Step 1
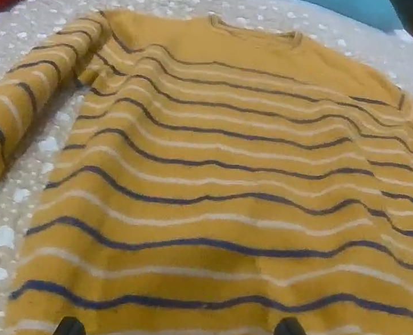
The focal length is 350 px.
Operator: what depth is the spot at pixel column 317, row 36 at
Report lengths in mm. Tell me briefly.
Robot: The depth is 546 millimetres.
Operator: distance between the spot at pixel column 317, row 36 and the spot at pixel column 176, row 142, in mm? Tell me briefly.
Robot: That's roughly 404 millimetres.
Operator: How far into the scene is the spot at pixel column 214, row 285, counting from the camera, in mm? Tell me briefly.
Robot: 186 millimetres, roughly.
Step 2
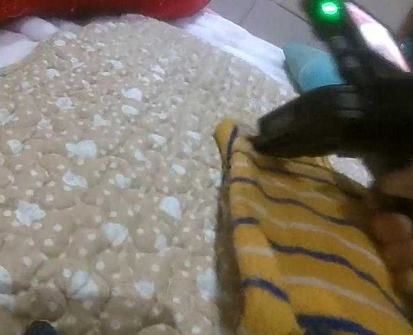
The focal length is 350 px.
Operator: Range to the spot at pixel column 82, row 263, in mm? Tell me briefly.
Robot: Roughly 122 millimetres from the viewpoint.
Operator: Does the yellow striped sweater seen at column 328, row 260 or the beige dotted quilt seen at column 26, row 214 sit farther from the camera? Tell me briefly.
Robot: The yellow striped sweater is the farther one.
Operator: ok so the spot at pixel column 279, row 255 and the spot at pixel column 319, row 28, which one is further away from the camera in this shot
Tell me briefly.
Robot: The spot at pixel column 319, row 28 is further.
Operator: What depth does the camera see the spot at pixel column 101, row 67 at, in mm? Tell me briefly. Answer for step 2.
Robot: Its depth is about 272 millimetres.
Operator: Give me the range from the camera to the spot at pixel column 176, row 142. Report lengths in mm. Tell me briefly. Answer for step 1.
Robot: 274 millimetres.
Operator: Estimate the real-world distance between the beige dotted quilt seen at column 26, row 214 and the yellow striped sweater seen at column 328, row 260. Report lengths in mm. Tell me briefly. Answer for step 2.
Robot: About 146 millimetres, straight-line.
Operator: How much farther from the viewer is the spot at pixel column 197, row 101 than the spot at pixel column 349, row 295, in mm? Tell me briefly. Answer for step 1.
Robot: The gap is 133 millimetres.
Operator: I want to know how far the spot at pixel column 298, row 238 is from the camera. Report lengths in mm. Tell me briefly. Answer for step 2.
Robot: Approximately 181 millimetres.
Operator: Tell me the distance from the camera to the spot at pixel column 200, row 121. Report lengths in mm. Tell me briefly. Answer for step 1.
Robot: Its depth is about 298 millimetres.
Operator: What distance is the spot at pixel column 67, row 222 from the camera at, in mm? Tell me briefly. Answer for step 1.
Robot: 179 millimetres from the camera.
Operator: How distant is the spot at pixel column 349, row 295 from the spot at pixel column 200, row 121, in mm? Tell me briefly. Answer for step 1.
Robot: About 184 millimetres apart.
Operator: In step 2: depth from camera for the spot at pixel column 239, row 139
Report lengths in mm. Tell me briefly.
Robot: Approximately 255 millimetres.
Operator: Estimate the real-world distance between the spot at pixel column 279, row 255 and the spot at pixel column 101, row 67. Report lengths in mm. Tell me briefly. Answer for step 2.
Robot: Close to 206 millimetres.
